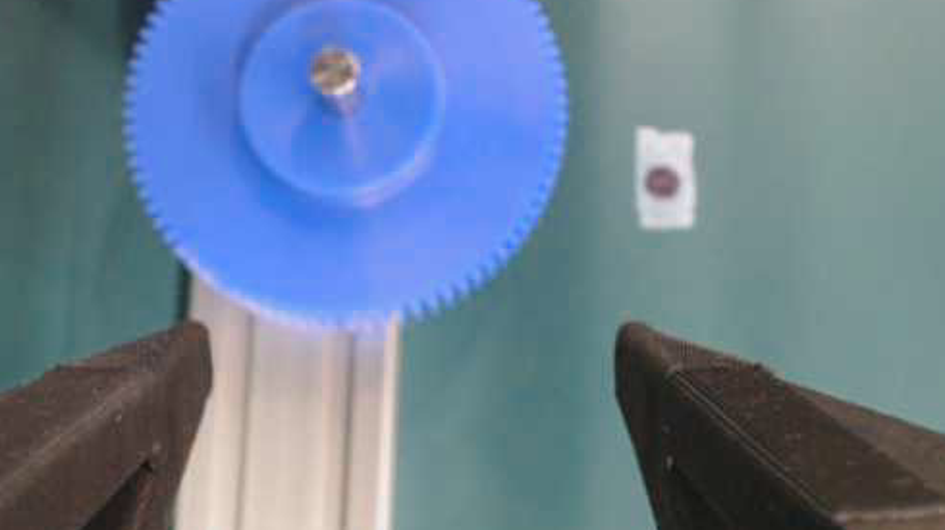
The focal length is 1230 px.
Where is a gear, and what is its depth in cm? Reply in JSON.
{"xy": [346, 126], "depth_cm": 32.5}
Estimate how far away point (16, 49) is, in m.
0.396
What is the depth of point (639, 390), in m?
0.156
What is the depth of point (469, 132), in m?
0.333
